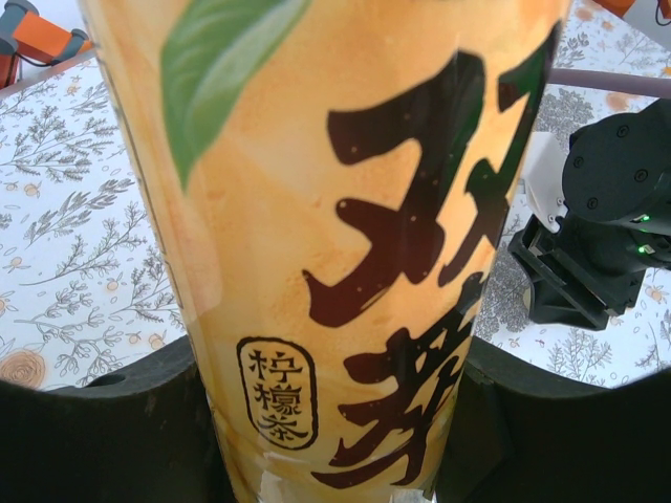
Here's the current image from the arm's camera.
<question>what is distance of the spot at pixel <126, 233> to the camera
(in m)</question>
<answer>0.390m</answer>
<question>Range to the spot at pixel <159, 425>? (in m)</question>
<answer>0.069m</answer>
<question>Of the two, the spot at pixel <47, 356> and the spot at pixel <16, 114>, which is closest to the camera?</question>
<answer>the spot at pixel <47, 356></answer>
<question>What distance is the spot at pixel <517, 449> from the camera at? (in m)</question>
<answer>0.065m</answer>
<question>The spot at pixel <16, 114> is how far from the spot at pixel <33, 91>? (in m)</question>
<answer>0.034m</answer>
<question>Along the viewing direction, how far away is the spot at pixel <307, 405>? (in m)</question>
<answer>0.071m</answer>
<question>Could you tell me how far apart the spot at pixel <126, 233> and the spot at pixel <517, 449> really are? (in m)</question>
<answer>0.399m</answer>
